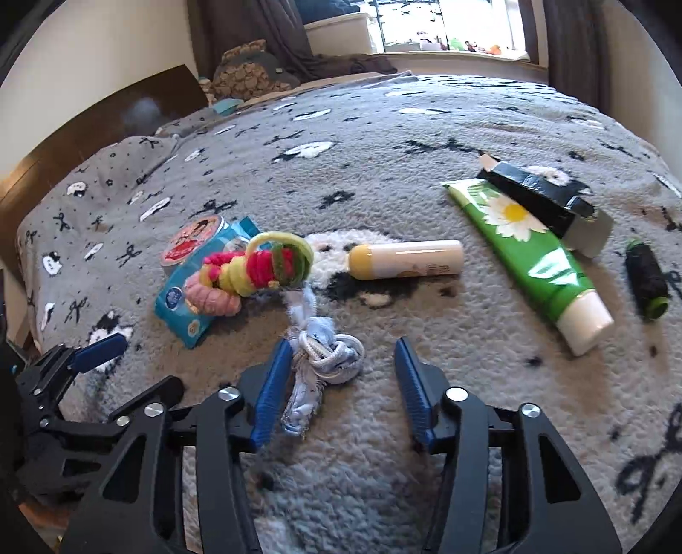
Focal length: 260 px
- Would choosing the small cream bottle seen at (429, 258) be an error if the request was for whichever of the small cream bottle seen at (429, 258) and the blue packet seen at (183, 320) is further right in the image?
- no
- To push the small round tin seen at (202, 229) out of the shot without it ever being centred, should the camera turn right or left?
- right
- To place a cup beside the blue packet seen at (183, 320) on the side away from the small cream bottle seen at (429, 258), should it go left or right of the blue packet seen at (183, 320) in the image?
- left
